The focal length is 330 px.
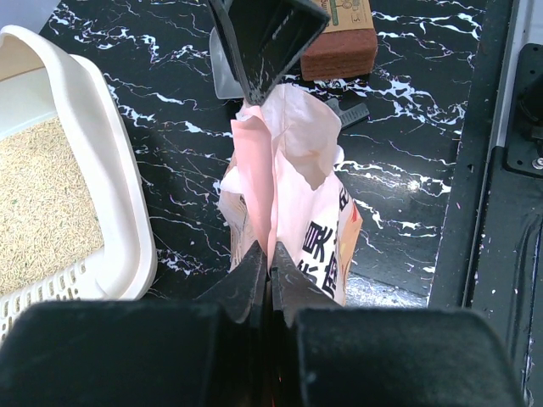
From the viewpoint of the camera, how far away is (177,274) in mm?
411

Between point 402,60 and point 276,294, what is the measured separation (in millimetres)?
496

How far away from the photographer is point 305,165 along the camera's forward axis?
0.189 metres

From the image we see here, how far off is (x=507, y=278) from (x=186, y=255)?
1.244 ft

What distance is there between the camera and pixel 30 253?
421 millimetres

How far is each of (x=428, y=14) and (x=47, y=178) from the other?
60.8cm

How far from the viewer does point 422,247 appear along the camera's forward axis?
39.3 centimetres

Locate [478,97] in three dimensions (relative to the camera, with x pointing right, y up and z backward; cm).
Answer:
(28.7, 15.1, -45.5)

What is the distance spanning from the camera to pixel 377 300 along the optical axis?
1.243 ft

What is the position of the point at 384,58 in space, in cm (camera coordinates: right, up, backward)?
(16.5, 21.8, -48.3)

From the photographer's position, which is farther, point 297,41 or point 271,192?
point 297,41

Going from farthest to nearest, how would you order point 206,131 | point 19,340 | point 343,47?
point 206,131, point 343,47, point 19,340

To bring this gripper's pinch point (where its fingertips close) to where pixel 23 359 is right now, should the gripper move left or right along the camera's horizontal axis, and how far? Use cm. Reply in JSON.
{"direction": "left", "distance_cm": 2.1}

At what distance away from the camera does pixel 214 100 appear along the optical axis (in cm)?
49.0

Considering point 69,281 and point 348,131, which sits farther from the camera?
point 348,131

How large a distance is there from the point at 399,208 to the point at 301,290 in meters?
0.355

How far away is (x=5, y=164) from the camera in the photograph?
470mm

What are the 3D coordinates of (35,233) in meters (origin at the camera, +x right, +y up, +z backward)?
(-0.308, -0.035, -0.425)

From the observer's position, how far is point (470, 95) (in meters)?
0.456

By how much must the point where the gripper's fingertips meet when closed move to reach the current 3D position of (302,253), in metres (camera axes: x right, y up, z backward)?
(0.020, -0.009, -0.049)

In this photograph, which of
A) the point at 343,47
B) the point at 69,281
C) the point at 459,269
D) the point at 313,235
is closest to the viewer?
the point at 313,235

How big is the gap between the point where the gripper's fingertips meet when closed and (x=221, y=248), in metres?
0.276

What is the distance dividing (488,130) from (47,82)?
0.604m

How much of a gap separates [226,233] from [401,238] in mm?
215

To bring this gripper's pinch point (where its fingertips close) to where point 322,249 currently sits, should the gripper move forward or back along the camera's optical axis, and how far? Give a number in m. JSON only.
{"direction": "forward", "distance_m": 0.058}

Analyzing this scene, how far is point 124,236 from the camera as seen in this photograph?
32.9 centimetres

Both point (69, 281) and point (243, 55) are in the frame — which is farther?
point (69, 281)
